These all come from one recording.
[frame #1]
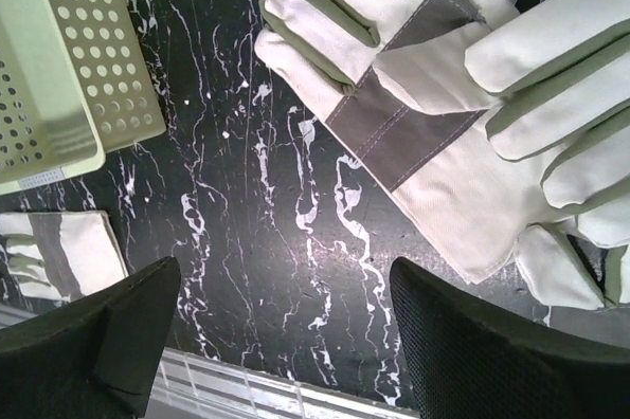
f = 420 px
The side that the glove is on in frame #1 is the right.
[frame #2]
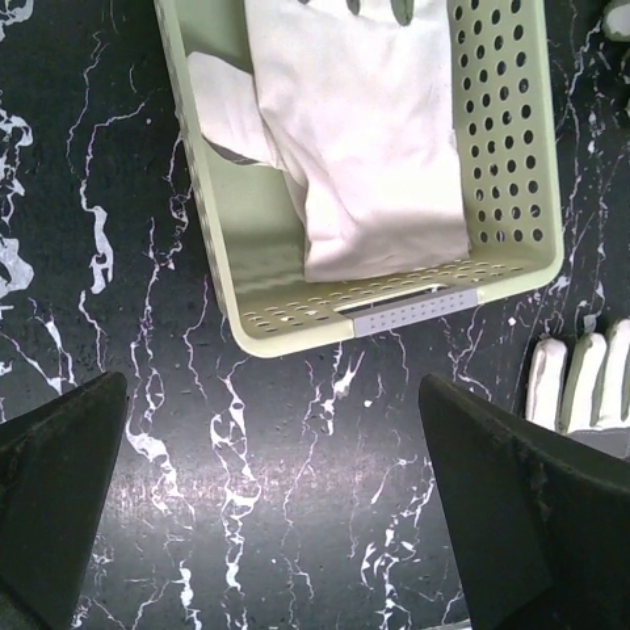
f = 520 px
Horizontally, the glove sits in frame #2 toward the right.
